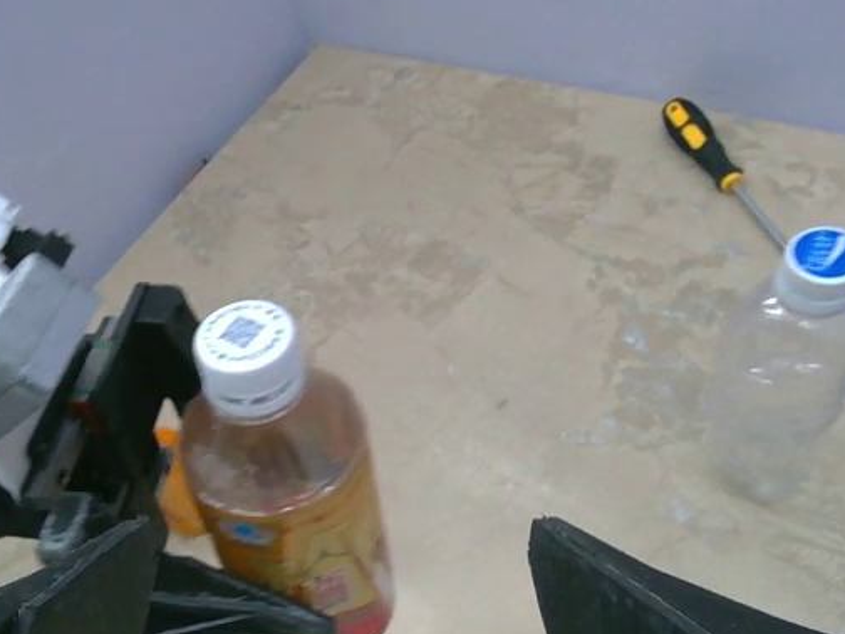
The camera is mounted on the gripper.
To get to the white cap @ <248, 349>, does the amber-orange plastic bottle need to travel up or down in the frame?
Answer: up
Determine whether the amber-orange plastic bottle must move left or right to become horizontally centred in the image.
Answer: right
